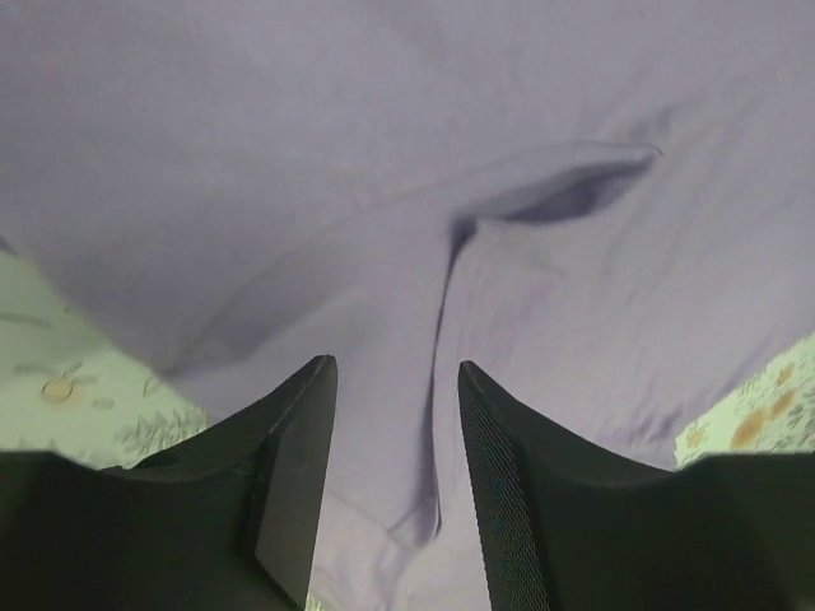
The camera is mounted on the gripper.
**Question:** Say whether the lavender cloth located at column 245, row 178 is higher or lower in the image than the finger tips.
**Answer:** Higher.

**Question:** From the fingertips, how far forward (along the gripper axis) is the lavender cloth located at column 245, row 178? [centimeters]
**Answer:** 5.3 centimetres.

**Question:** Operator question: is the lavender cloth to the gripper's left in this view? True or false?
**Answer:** True.

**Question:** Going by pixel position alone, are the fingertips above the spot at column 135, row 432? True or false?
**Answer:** True.

